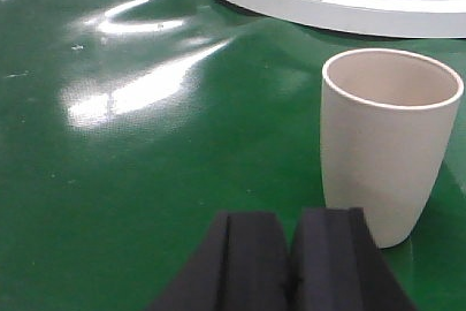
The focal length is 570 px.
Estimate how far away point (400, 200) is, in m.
0.314
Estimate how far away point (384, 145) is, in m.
0.293
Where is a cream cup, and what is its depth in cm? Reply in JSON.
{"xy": [388, 146], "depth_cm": 29.3}
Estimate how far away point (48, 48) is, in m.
0.567
